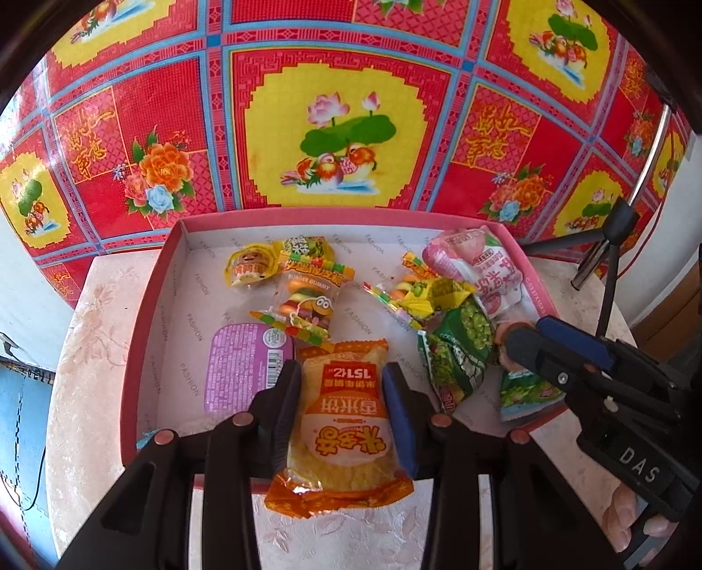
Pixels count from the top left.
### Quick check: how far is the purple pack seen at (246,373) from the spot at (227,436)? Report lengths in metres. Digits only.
0.058

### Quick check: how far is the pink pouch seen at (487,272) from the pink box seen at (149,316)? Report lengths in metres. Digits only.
0.227

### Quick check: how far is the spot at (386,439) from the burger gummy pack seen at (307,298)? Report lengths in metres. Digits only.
0.088

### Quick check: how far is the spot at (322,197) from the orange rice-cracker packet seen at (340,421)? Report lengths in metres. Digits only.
0.150

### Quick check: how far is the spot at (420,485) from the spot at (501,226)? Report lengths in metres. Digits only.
0.220

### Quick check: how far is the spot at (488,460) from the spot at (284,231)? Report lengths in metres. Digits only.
0.190

